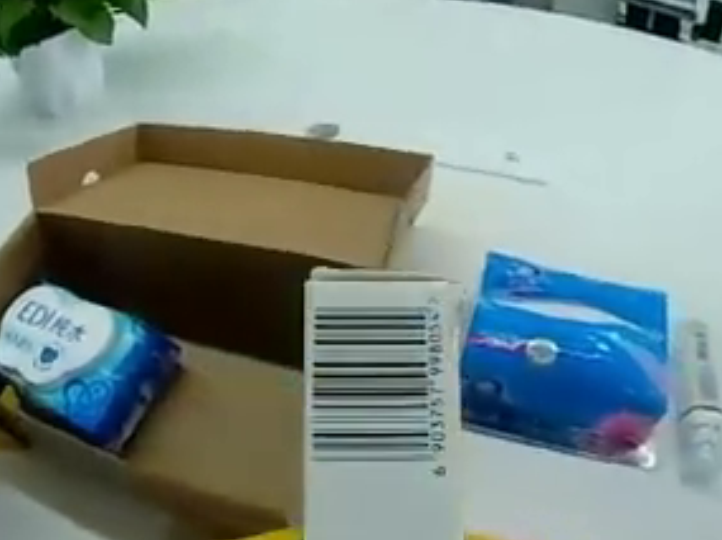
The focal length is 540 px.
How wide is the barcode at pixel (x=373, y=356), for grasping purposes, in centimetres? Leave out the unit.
2.3
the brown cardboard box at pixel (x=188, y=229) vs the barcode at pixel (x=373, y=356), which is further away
brown cardboard box
